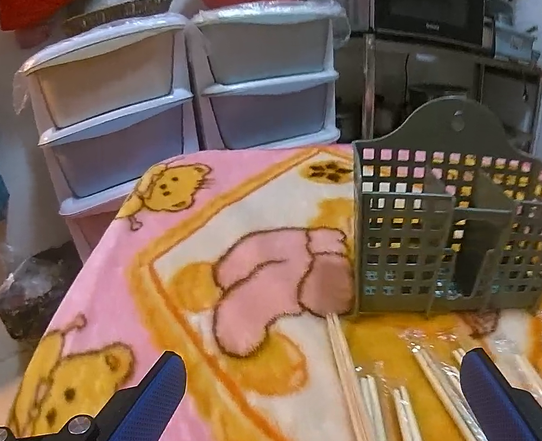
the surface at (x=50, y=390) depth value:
21.2cm.
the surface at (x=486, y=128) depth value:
23.1cm.
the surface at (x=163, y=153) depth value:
71.9cm.
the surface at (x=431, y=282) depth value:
22.8cm.
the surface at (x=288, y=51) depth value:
69.6cm.
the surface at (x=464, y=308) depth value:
23.8cm.
